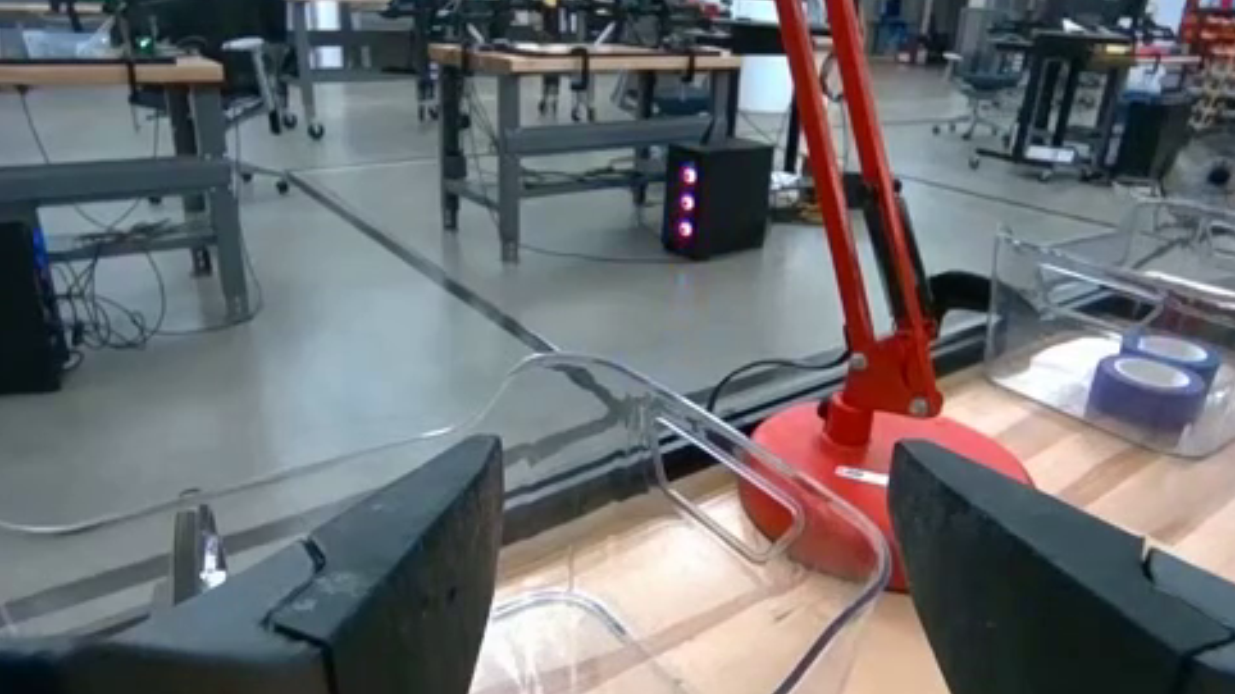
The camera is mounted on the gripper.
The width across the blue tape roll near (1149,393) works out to 4 centimetres.
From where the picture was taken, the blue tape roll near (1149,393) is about 52 centimetres away.
